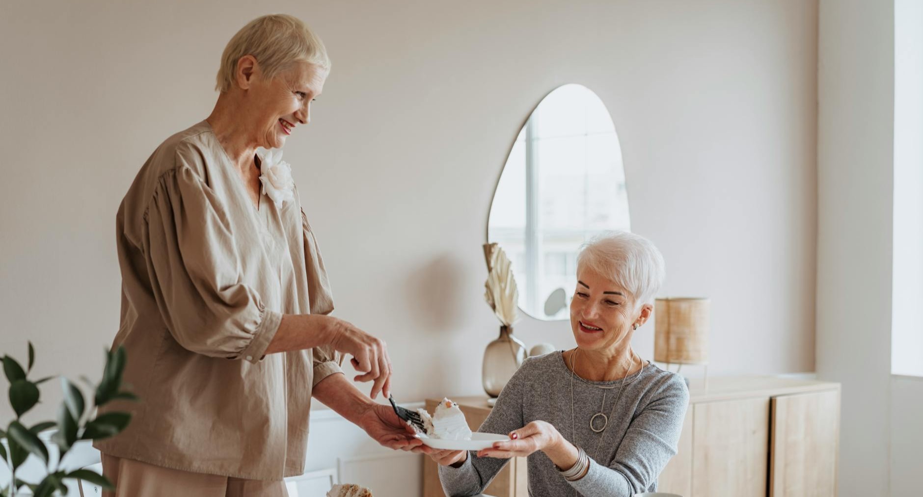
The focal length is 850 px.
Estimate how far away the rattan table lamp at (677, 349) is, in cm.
324.0
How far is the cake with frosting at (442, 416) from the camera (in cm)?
161.2
